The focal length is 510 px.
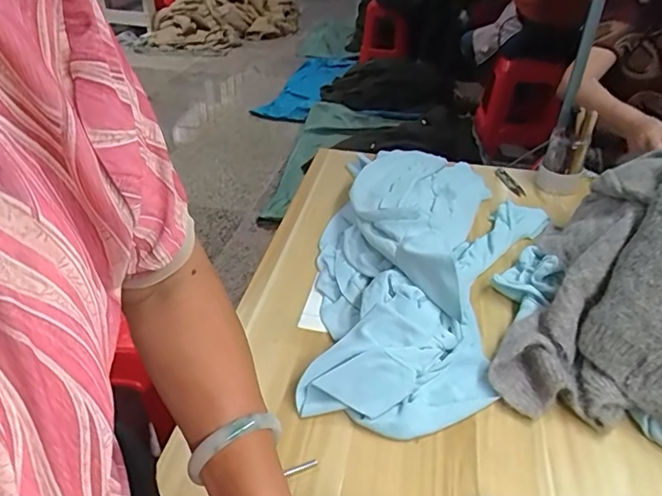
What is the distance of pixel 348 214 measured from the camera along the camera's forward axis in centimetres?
91.7

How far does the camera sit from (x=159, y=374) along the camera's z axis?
1.246 ft

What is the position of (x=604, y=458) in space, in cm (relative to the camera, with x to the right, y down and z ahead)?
(30.1, 23.2, 56.5)

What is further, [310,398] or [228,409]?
[310,398]

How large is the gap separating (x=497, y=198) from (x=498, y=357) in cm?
41.8

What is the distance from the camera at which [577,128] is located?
994mm

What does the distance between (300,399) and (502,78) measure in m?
2.04

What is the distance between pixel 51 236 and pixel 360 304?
1.738ft

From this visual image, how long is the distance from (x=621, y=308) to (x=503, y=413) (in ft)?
0.62

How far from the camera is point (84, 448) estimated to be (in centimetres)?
26.6

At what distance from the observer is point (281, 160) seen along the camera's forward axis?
264.3cm

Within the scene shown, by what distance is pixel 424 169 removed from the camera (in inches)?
40.27

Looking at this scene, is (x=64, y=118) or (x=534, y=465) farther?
(x=534, y=465)

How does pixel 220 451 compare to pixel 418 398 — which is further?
pixel 418 398

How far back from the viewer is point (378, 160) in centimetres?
109.6

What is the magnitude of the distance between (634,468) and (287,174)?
206.0 centimetres

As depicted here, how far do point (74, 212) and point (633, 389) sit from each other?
608mm

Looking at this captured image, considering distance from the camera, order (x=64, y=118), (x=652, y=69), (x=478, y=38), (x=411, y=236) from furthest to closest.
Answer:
(x=478, y=38)
(x=652, y=69)
(x=411, y=236)
(x=64, y=118)

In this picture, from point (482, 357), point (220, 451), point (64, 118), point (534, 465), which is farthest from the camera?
point (482, 357)

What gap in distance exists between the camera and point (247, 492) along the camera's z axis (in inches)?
13.21

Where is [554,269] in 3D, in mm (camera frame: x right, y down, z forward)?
(330, 31, 758)

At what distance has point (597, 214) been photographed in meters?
0.78

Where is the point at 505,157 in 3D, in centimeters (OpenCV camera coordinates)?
(87.3, -45.5, 256.9)
